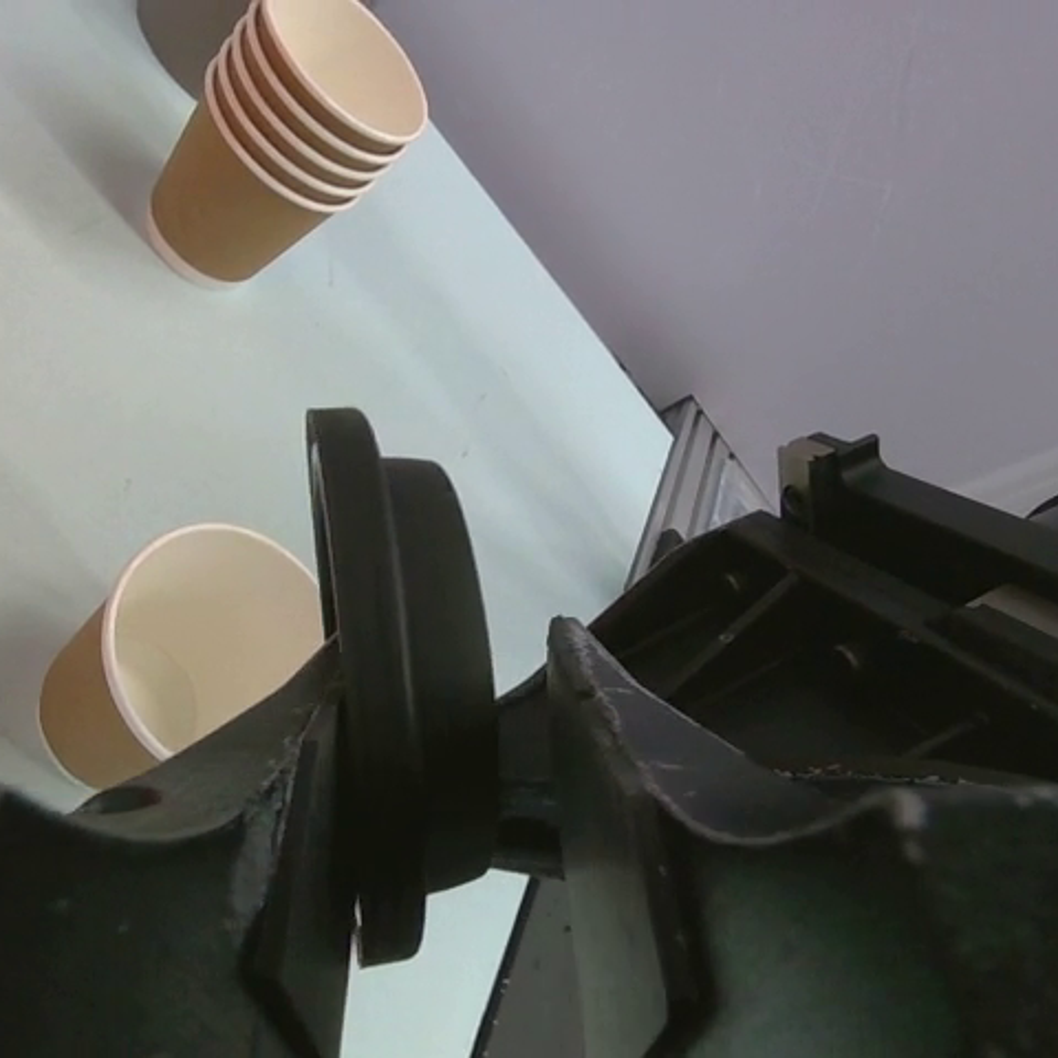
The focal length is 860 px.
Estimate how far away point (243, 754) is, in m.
0.087
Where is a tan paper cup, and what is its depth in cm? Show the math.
Position in the image: (210, 618)
Opposite edges: (43, 730), (296, 561)
Size in pixels = sqrt((296 - 43)**2 + (730 - 561)**2) = 304 px
Actual size ~ 10.8 cm
Distance = focal length * actual size / size in pixels = 860 * 10.8 / 304 = 30.6 cm
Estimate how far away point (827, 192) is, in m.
0.718
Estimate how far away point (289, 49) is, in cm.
36.7
